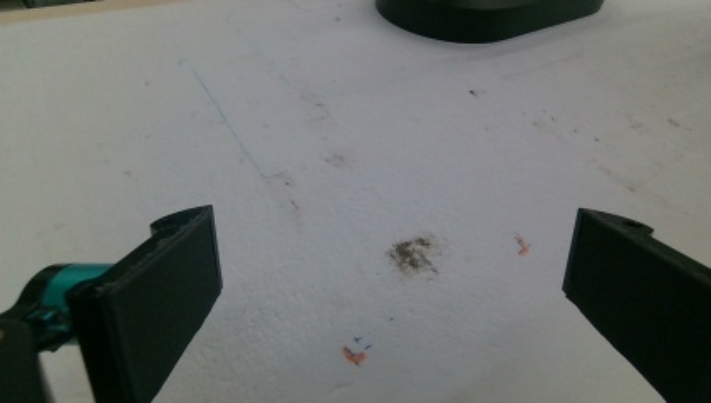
Between the spot at pixel (582,111) and the spot at pixel (550,222), the one that comes first in depth is the spot at pixel (550,222).
The distance of the spot at pixel (695,219) from the spot at pixel (582,111) is about 10.2 centimetres.
From the viewpoint of this photo, the spot at pixel (279,37) is 30.9 centimetres away.
